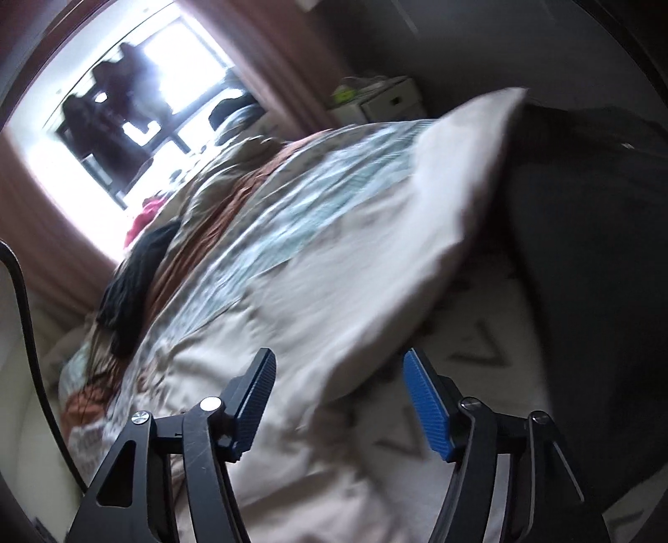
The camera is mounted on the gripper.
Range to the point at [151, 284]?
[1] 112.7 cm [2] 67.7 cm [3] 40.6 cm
2
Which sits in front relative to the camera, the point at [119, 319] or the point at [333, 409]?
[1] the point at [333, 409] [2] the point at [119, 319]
1
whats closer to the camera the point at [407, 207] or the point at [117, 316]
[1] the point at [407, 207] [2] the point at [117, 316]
1
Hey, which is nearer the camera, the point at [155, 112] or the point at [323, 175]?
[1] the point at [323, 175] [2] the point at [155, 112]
1
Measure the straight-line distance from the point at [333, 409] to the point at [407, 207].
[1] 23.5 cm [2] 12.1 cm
1
